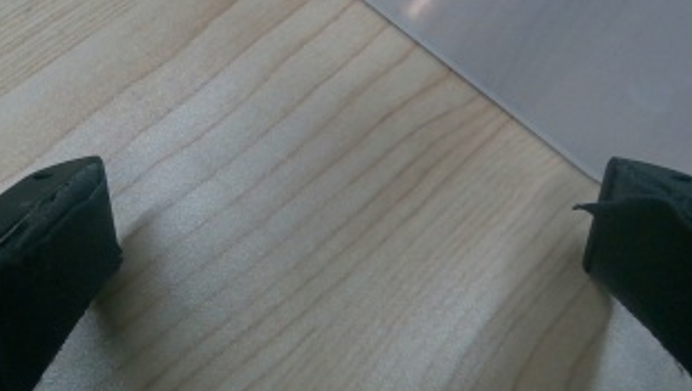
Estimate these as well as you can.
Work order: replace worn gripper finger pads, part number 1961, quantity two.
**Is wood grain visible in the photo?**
Yes, it is

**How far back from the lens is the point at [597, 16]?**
122 mm

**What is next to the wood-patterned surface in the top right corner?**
A smooth grey surface

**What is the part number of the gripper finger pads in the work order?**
1961

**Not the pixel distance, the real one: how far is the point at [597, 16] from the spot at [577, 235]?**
58 mm

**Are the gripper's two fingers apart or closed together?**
Apart

